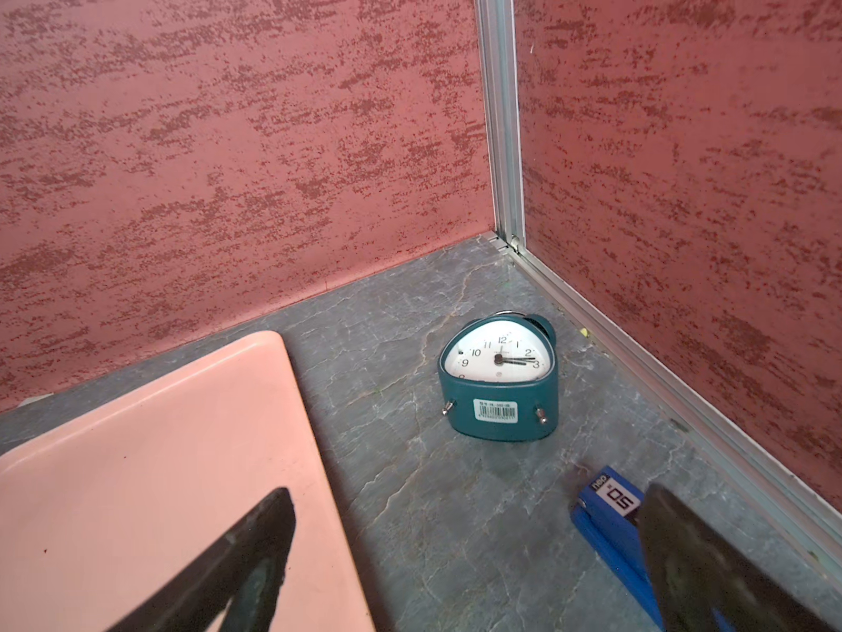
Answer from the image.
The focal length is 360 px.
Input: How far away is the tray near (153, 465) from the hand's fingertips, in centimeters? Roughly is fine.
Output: 34 cm
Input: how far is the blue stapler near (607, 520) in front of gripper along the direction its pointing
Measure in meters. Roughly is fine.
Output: 0.06 m
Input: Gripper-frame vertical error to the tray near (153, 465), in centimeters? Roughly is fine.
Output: down: 16 cm
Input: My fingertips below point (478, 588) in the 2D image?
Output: no
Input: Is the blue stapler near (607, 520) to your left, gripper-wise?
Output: no
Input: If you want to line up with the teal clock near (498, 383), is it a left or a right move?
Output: right
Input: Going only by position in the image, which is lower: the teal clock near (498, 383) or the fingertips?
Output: the fingertips
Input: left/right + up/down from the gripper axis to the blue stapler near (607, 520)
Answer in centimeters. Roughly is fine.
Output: right: 8 cm and down: 9 cm
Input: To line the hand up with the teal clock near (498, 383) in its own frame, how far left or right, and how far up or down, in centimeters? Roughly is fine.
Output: right: 3 cm and down: 6 cm
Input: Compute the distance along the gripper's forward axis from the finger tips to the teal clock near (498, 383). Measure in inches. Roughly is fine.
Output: 5 in
